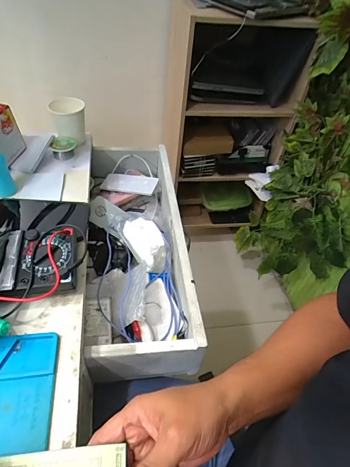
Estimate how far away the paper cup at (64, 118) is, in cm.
65.7
